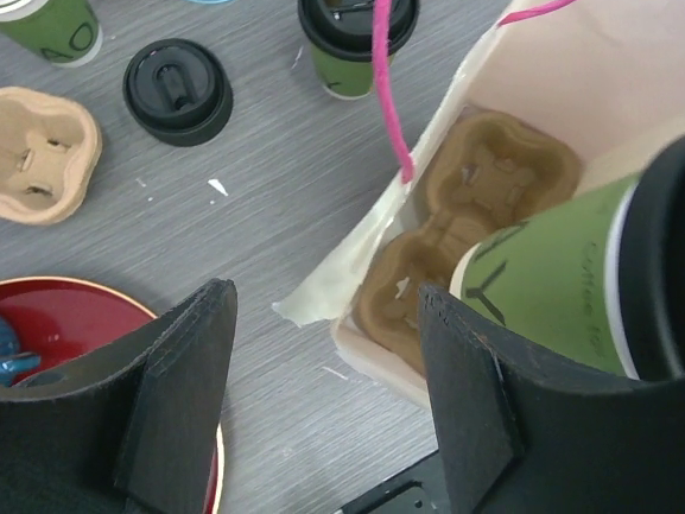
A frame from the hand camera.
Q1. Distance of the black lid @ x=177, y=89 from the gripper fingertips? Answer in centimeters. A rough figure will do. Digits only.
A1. 31

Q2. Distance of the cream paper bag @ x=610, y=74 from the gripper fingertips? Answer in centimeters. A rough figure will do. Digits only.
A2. 22

